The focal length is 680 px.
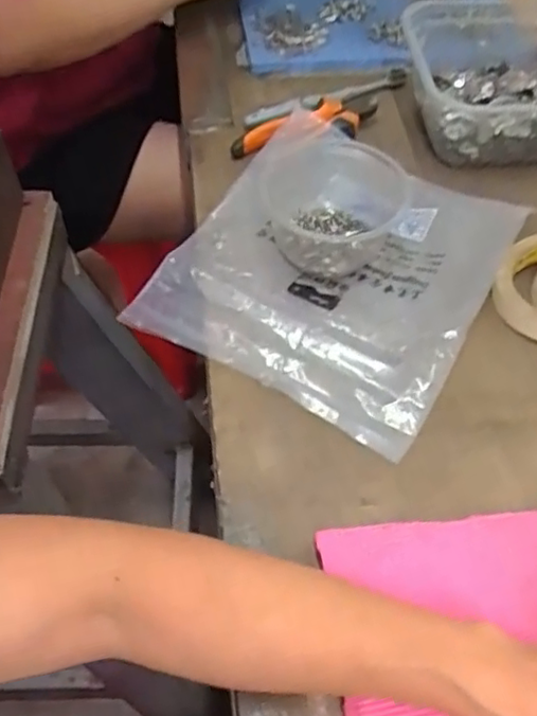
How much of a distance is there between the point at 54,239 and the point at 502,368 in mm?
431

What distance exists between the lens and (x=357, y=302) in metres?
0.540

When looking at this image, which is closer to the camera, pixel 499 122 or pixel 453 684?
pixel 453 684

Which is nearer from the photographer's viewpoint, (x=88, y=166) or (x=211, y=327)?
(x=211, y=327)

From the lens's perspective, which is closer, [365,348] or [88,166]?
[365,348]

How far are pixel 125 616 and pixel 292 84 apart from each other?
1.827 ft

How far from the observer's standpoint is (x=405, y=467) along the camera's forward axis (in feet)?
1.482

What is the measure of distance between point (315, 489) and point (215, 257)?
221 mm

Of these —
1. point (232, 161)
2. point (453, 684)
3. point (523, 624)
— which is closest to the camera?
point (453, 684)

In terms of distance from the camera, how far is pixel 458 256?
55.3 cm

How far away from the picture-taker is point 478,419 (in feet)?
1.577

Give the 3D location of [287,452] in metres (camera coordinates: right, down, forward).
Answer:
(0.013, 0.065, 0.461)

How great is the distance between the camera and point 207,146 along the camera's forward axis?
64.7 centimetres

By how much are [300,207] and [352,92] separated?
18.0 centimetres

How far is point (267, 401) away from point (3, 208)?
0.319m

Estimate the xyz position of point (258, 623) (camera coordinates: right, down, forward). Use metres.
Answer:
(-0.005, 0.128, 0.320)

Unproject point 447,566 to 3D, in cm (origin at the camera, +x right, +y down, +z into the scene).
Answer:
(10.8, 12.5, 40.3)

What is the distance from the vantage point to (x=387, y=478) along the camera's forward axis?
446 mm

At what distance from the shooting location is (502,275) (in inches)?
20.94

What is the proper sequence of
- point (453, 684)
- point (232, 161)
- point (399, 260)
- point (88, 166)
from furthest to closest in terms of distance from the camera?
point (88, 166), point (232, 161), point (399, 260), point (453, 684)

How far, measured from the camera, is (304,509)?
0.436 m

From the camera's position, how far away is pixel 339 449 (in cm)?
46.0

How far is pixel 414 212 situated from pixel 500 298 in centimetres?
11.4
